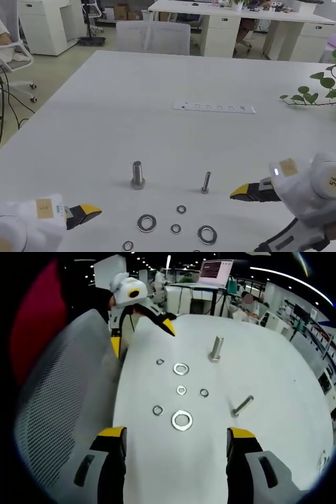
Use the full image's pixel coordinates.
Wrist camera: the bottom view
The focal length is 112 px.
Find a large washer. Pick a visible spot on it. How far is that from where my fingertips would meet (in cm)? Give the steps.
Where the fingertips would meet: at (175, 431), depth ≈ 12.5 cm
Large washer: at (182, 420), depth ≈ 17.5 cm
Forward = object depth − fingertip depth = 17.5 − 12.5 = 5.0 cm
Right of the fingertips ≈ 1.2 cm
Down from the fingertips ≈ 0.4 cm
Distance = √(forward² + right² + down²) = √(5.0² + 1.2² + 0.4²) = 5.2 cm
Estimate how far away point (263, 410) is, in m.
0.18
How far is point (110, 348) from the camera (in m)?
0.26
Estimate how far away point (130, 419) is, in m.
0.17
